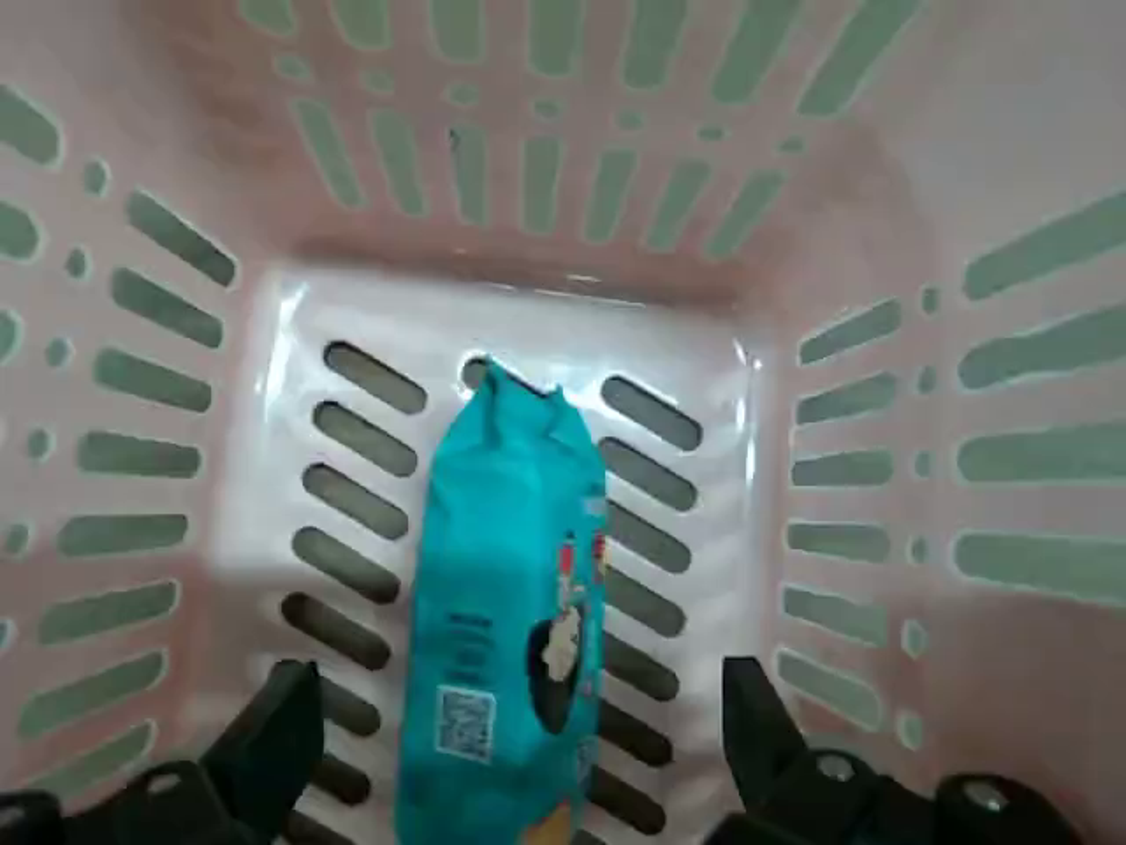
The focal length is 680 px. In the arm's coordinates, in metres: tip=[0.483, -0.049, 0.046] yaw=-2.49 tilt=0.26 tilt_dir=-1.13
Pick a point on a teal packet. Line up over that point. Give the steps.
Teal packet: pixel (502, 618)
Where the gripper would land: (528, 664)
Error right in the image ≈ -0.005 m
Error up in the image ≈ 0.011 m
Image right, in the arm's axes = (cos(yaw), sin(yaw)) = (cos(-2.49), sin(-2.49)) = (-0.795, -0.606)
Image up, in the arm's axes = (-sin(yaw), cos(yaw)) = (0.606, -0.795)
Move = error right · image right + error up · image up = -0.005 · (-0.795, -0.606) + 0.011 · (0.606, -0.795) = (0.011, -0.006) m
Goal = tip + move = (0.483, -0.049) + (0.011, -0.006) = (0.494, -0.055) m
Length of the move = √(0.011² + (-0.006)²) = 0.013 m
Already lined up (within 0.02 m)? 0.013 < 0.02, so yes
